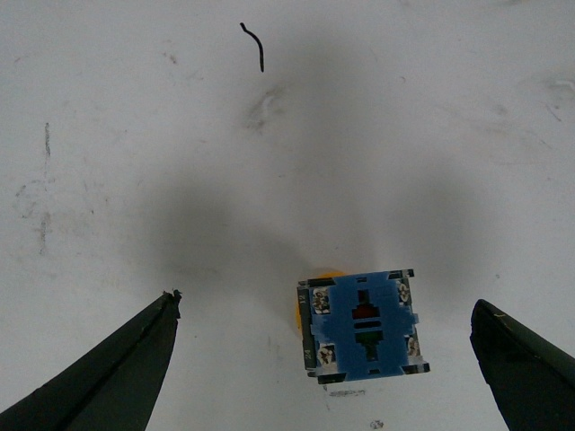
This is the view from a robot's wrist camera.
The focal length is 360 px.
> Estimate depth: the spot at pixel column 491, row 64. Round it. Answer in a sentence.
Seen from the camera, the spot at pixel column 491, row 64 lies at a depth of 8 inches.
> Where along the depth axis is the spot at pixel column 4, row 134, counting from the camera? Round it. Answer in a sentence.
Looking through the camera, the spot at pixel column 4, row 134 is about 8 inches away.
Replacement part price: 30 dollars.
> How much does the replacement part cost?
30 dollars
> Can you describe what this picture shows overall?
A scuffed, whitish surface is seen from above, with a few dark marks on it. A square blue object with black and silvery corners and red and green shapes on its face sits near the bottom, with a bit of something orange showing behind it. Two dark gripper fingers reach in from the lower left and lower right.
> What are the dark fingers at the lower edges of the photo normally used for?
They are used to grasp and pick up objects.
> Could you check which is nearer to the camera, the spot at pixel column 409, row 171 or the spot at pixel column 60, row 379? Answer in a sentence.
Measured from the camera, the closer of the spot at pixel column 409, row 171 and the spot at pixel column 60, row 379 is the spot at pixel column 60, row 379.
> What depth would a depth sensor at the camera report for the point at column 361, row 324? Round it. Answer in a sentence.
The z-distance from the camera to the point at column 361, row 324 is 4 inches.
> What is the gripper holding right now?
Nothing; it looks empty.
